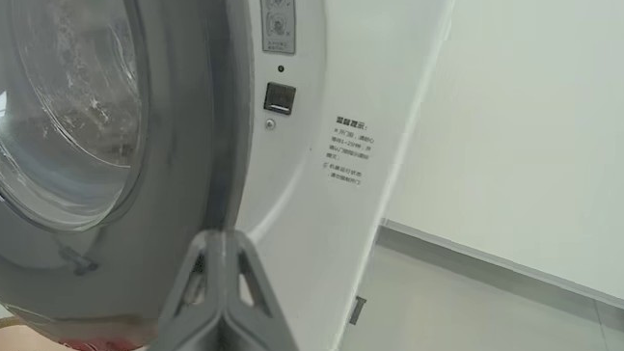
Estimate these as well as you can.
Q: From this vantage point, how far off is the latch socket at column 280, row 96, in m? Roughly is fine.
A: I'd say 0.36 m.
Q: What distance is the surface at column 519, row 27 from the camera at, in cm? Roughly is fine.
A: It's roughly 86 cm from the lens.
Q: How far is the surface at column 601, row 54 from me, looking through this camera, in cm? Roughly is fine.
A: Roughly 84 cm.
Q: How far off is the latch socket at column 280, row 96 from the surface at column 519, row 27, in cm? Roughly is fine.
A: Roughly 63 cm.
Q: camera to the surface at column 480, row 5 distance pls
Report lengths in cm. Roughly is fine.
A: 86 cm or so.
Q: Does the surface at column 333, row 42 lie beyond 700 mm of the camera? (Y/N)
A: N.
